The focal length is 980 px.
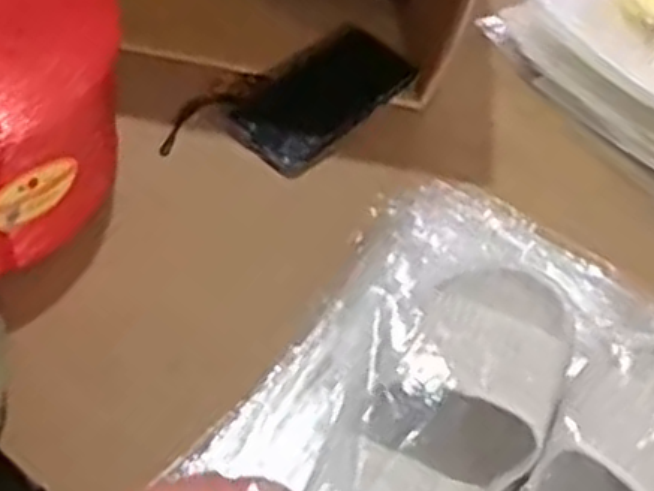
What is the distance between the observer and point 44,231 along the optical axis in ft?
2.195

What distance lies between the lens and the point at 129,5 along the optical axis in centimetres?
84.4

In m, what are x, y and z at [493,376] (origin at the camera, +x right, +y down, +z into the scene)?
(0.093, 0.073, 0.568)

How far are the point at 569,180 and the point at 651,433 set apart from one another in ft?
0.977

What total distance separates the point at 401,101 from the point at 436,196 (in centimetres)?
12.0

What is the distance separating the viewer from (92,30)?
0.647 m

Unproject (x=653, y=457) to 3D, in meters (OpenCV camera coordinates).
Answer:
(0.181, 0.117, 0.572)

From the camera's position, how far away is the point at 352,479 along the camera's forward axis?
530mm

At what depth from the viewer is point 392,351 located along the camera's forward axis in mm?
570

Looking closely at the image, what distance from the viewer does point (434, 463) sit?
1.801 feet

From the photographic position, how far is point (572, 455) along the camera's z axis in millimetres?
559

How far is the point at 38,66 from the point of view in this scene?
2.019ft

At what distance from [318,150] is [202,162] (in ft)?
0.308

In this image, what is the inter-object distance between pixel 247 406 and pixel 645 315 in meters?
0.297

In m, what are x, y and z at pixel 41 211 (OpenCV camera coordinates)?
(-0.190, -0.022, 0.635)

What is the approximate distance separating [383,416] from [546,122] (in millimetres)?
396

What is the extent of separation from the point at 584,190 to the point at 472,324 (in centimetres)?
27.3

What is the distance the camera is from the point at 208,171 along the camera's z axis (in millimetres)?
772
